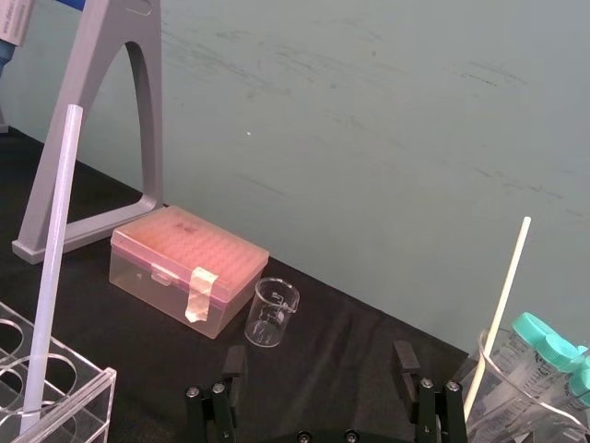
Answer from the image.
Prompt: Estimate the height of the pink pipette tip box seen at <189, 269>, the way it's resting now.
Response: 56 mm

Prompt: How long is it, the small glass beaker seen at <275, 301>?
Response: 60 mm

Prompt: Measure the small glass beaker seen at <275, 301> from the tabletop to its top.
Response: 48 mm

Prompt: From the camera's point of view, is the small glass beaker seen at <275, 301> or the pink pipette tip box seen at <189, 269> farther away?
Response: The small glass beaker

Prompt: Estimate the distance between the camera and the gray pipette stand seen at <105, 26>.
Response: 276 mm

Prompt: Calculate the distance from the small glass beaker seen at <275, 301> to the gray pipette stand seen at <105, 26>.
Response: 263 mm

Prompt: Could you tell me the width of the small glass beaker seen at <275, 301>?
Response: 34 mm

